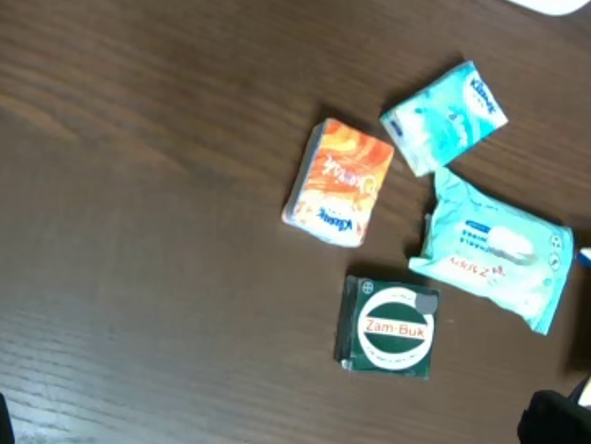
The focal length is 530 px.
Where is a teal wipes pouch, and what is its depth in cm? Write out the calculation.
Pixel: (498, 251)
Edge pixels: (428, 220), (563, 285)
Span in pixels = sqrt((563 - 428)^2 + (285 - 220)^2) = 150 px
Actual span: about 11.2 cm
Distance from the camera = focal length * actual span / span in pixels = 530 * 11.2 / 150 = 39.6 cm
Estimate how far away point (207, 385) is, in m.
0.356
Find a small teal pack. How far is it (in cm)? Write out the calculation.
Pixel: (441, 123)
Edge pixels: (400, 148), (489, 90)
Span in pixels = sqrt((489 - 400)^2 + (148 - 90)^2) = 106 px
Actual span: about 7.6 cm
Distance from the camera = focal length * actual span / span in pixels = 530 * 7.6 / 106 = 38.0 cm
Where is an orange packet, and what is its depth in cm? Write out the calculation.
Pixel: (346, 161)
Edge pixels: (318, 237), (358, 131)
Span in pixels = sqrt((358 - 318)^2 + (237 - 131)^2) = 113 px
Actual span: about 7.5 cm
Distance from the camera = focal length * actual span / span in pixels = 530 * 7.5 / 113 = 35.2 cm
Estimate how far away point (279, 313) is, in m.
0.368
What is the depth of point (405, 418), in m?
0.387
